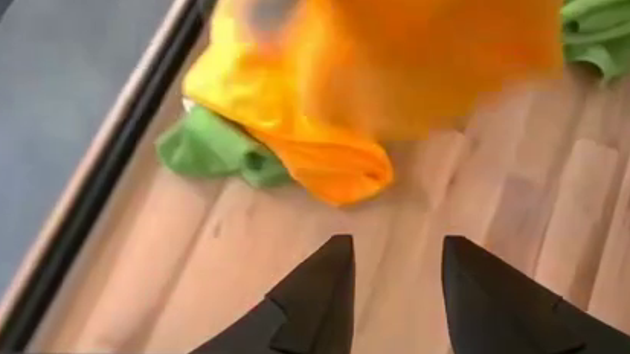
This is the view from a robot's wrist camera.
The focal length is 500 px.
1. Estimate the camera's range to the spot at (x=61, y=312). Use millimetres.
Approximately 437mm.
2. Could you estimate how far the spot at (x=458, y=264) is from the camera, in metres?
The camera is 0.09m from the spot at (x=458, y=264).
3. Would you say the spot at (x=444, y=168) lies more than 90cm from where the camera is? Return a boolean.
false
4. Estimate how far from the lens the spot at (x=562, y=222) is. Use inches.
Around 15in.
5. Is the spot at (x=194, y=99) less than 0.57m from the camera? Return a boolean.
true
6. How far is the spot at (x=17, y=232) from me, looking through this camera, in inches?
58in from the camera.
